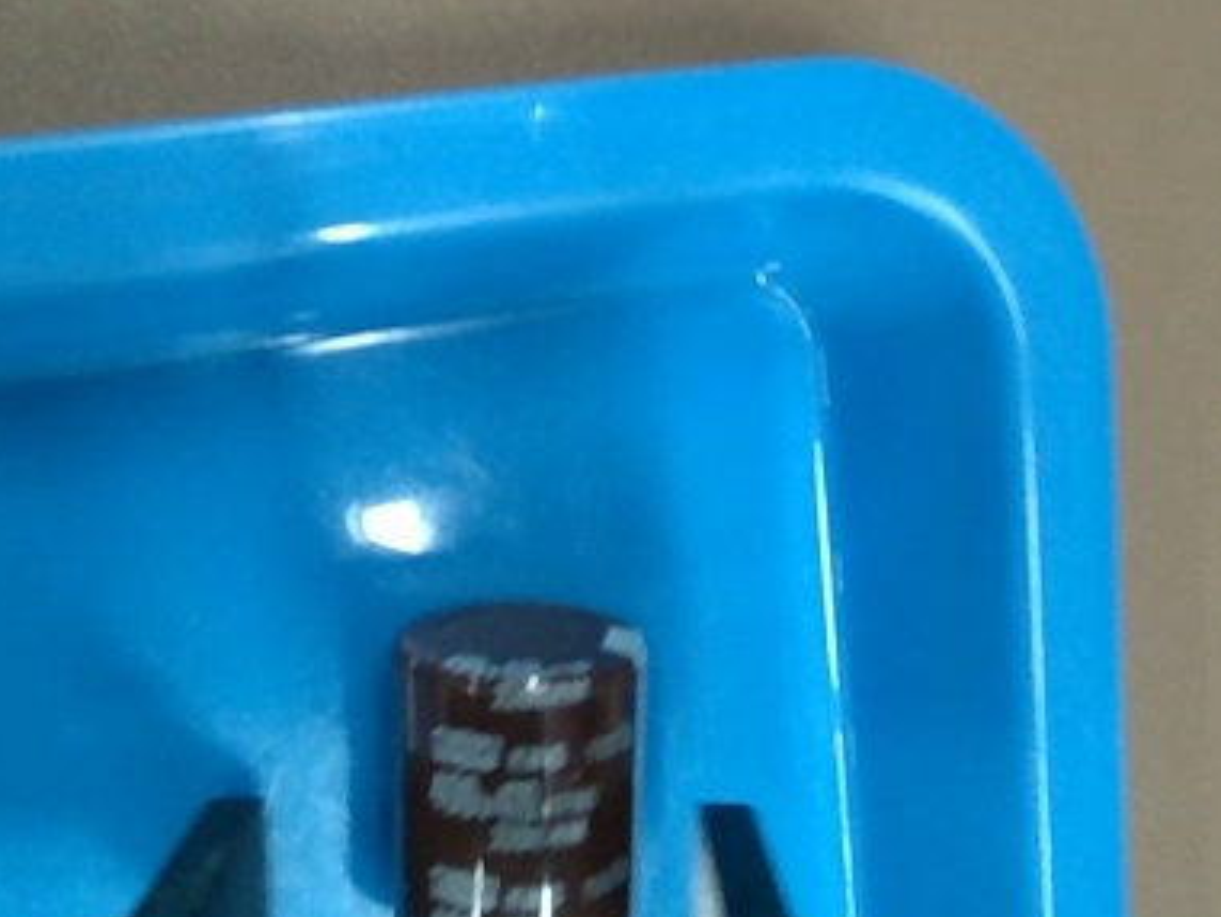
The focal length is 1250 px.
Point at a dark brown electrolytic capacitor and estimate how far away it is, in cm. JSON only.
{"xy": [517, 835], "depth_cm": 13.7}
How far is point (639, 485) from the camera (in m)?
0.163
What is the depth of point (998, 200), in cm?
13.7
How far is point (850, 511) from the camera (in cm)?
16.9
